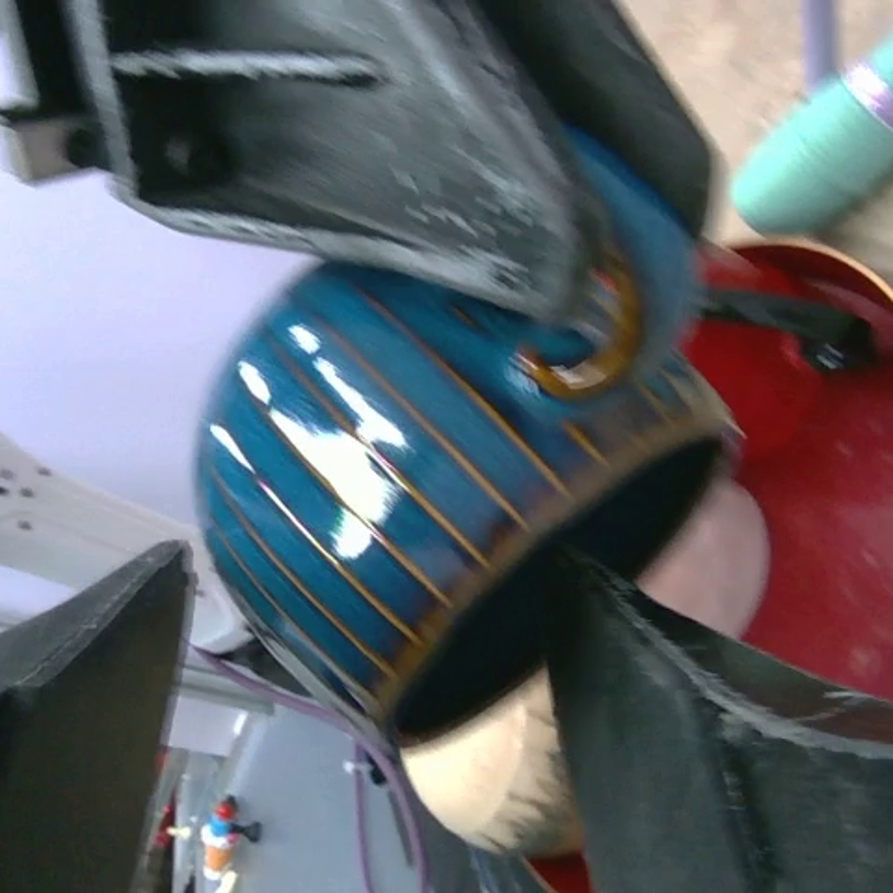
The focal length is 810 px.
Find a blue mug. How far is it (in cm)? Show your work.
Location: (439, 436)
Edge pixels: (256, 628), (680, 224)
Size in the image = sqrt((680 - 256)^2 + (628 - 224)^2) = 586 px
Actual size ≈ 7.9 cm
Depth = focal length * actual size / size in the image = 810 * 7.9 / 586 = 10.9 cm
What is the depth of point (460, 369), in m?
0.100
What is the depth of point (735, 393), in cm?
31.3
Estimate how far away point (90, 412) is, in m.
0.774
